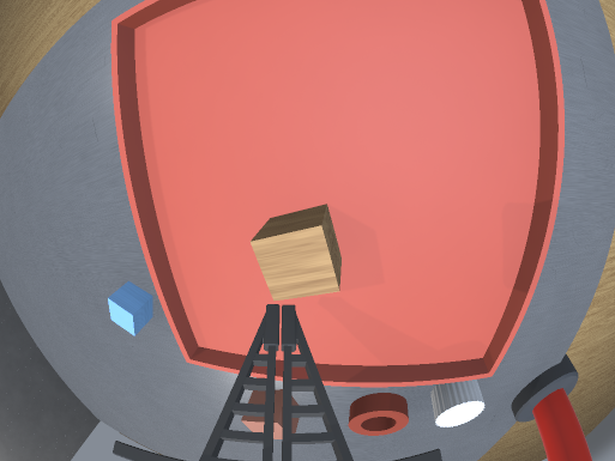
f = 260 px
Input: Given the tray at (355, 135) and the cap at (456, 402), return the one closer to the camera.
Output: tray
Input: Estimate the distance from the camera to the block at (299, 254). In cm, please.
Output: 10.9
Input: dist the spot at (381, 212) to the block at (299, 254)? In cm, please.
Output: 5.1
